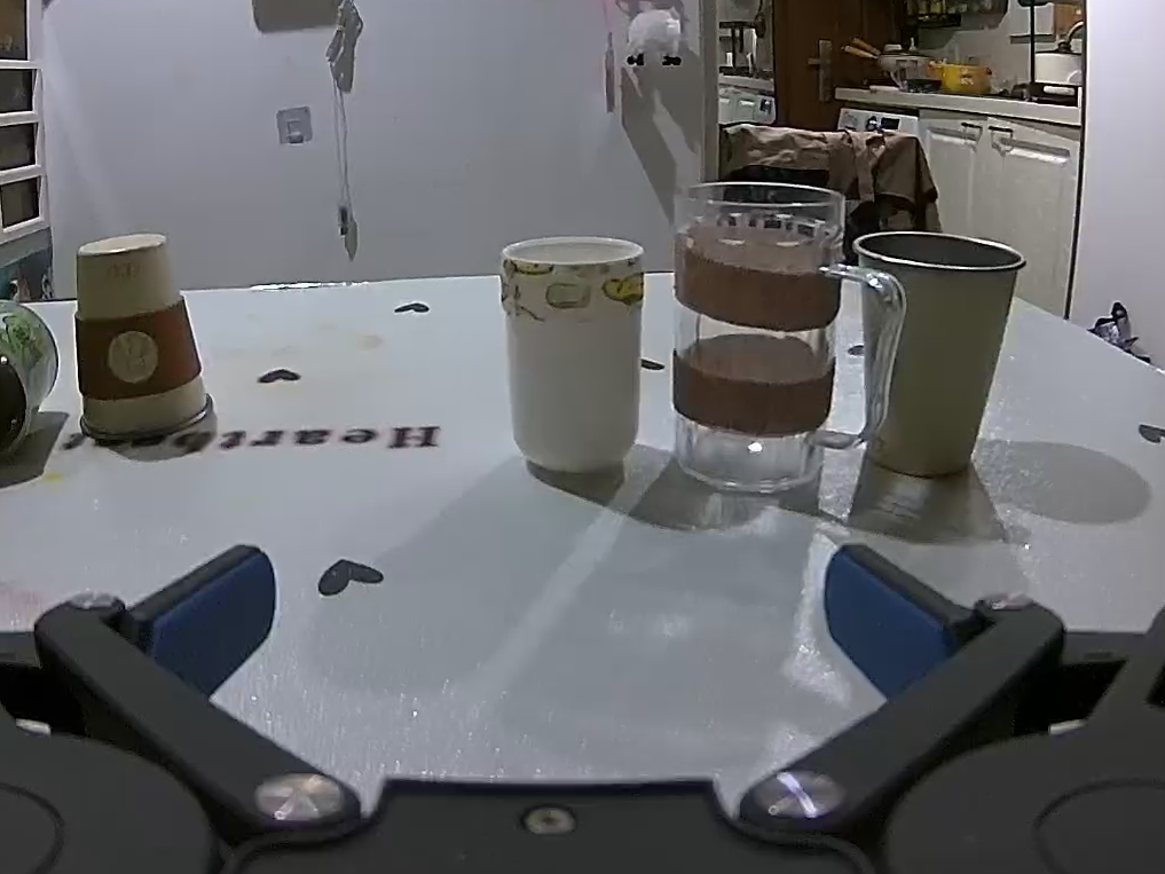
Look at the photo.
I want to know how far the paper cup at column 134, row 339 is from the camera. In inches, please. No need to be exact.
about 17 in
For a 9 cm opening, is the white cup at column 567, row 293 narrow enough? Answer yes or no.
yes
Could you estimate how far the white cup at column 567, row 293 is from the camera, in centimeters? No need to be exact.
about 35 cm
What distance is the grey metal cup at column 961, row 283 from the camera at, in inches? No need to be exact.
about 13 in
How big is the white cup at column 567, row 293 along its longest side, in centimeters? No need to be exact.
about 11 cm
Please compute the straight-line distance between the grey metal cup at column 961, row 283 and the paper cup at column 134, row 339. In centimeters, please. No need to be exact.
about 41 cm
